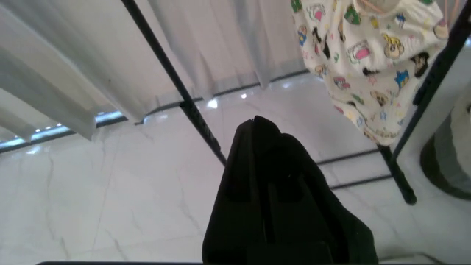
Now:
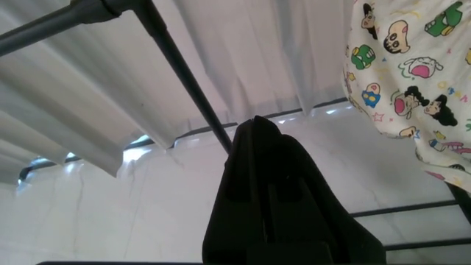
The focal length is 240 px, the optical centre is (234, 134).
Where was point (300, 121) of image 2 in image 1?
[259, 95]
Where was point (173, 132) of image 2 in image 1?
[142, 109]
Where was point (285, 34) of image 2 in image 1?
[240, 12]
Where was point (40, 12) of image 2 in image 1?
out of view
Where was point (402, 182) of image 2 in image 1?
[340, 139]
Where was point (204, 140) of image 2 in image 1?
[173, 116]
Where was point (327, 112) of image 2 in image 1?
[283, 86]
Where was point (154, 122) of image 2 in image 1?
[123, 98]
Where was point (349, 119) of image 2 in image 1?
[300, 91]
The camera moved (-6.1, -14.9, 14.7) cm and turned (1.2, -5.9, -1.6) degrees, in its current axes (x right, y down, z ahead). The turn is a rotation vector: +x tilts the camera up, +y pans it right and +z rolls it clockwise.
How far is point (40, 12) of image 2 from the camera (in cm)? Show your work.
In image 1: out of view, so can't triangulate
Depth ≈ 93.4 cm
